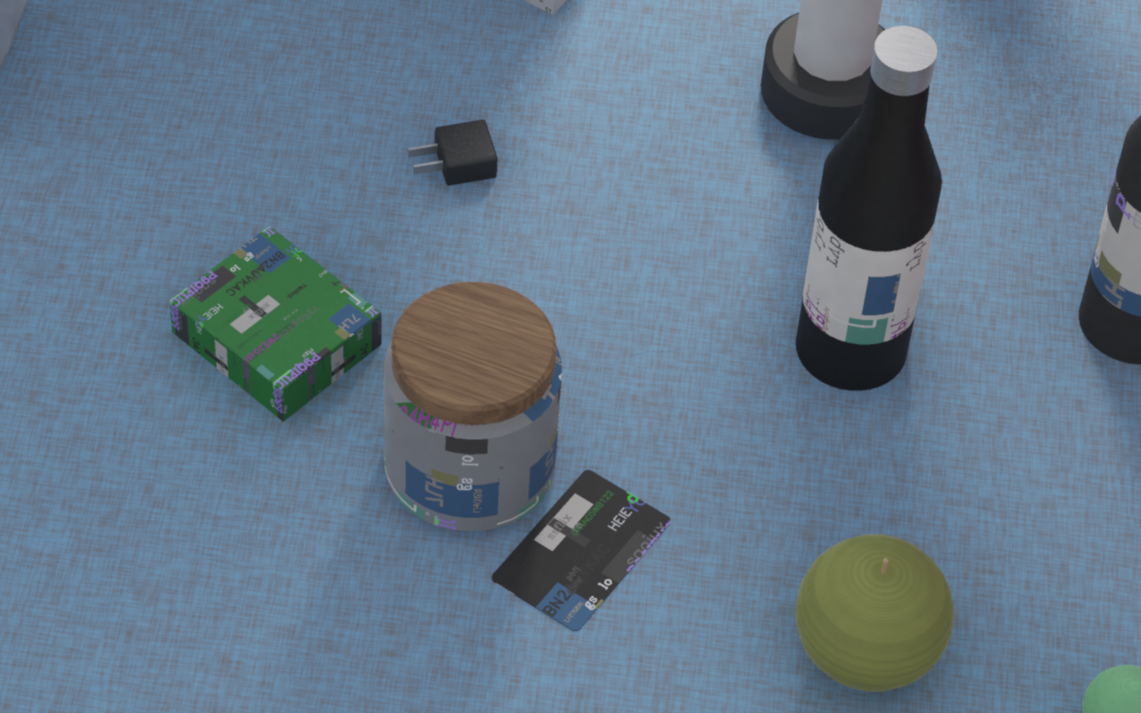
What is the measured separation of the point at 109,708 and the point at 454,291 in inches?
10.42

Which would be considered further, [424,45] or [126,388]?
[424,45]

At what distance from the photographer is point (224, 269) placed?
1.71 meters

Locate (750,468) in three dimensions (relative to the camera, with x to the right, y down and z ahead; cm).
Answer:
(9.3, 5.8, 167.5)

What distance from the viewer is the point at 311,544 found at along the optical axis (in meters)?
1.63

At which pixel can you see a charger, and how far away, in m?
[460, 153], 1.776 m

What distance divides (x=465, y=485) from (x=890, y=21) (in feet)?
1.46

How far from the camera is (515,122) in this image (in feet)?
5.96

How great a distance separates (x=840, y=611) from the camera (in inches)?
60.96

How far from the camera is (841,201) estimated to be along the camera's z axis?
1.60 m

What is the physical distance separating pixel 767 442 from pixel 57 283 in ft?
1.28

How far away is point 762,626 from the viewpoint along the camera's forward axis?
5.299 feet

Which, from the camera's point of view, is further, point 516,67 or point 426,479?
point 516,67

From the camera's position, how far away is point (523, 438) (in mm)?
1588

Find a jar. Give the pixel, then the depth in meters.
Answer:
(471,406), 1.562 meters

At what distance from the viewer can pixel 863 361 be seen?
1.69 metres

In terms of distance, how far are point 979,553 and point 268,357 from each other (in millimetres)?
378

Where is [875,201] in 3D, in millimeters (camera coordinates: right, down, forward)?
(151, -76, 1595)

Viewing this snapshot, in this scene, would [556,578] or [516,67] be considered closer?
[556,578]
